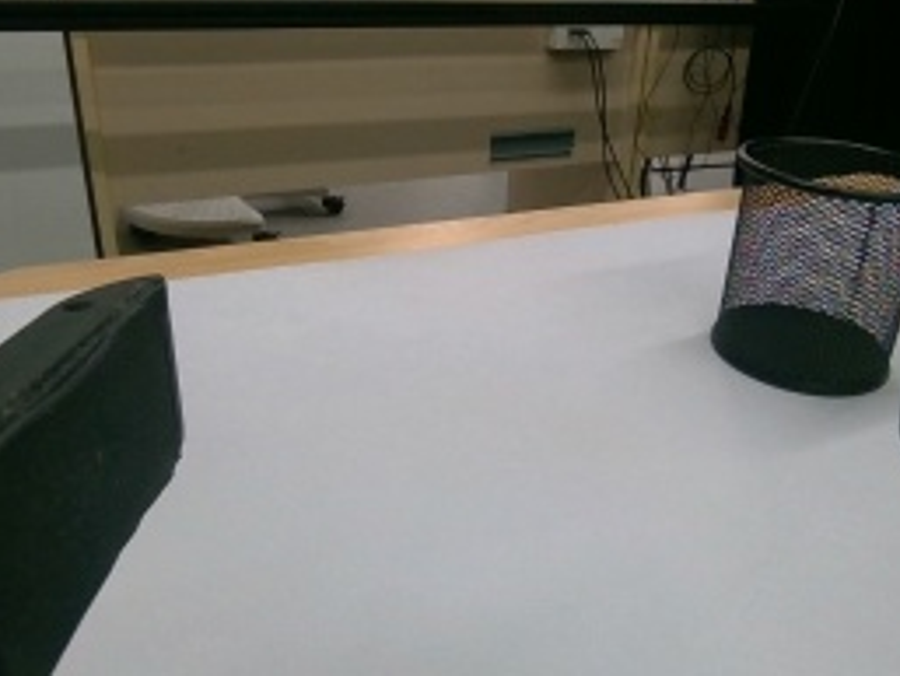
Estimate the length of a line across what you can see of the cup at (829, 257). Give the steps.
Physical size ≈ 12.3 cm
Endpoints: (807, 390), (848, 144)
Size in the image = √((848 − 807)² + (390 − 144)²) = 249 px
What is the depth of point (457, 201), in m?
2.397
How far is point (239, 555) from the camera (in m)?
0.238
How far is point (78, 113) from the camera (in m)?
1.303
